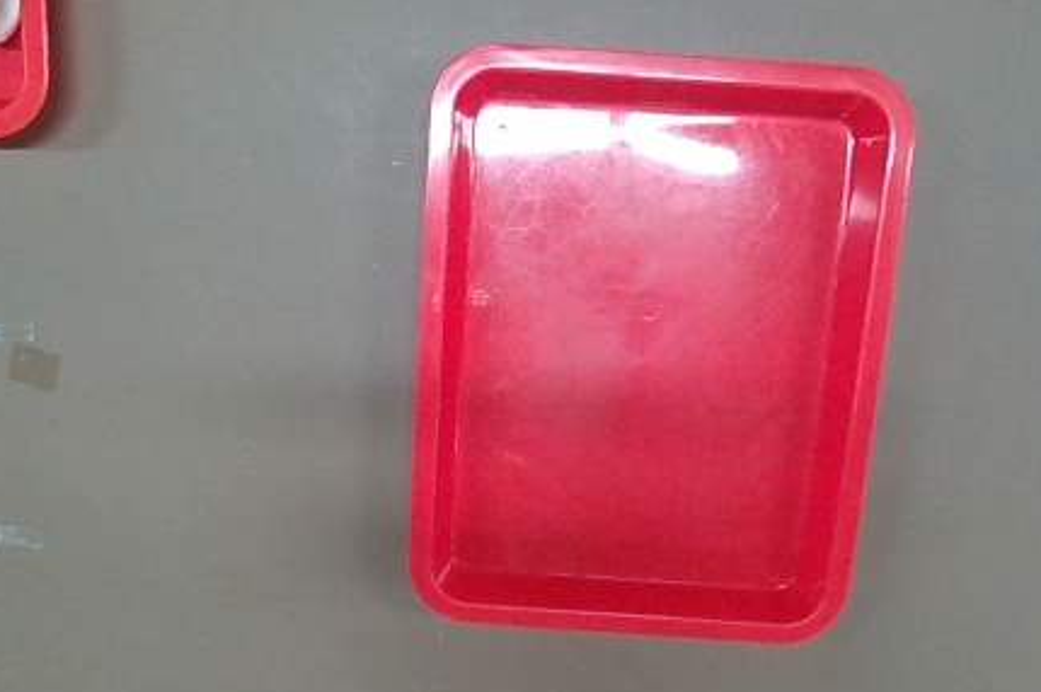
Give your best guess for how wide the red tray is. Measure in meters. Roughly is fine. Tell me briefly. Best guess: 0.26 m.
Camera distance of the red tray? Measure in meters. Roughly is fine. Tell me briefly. Close to 0.56 m.
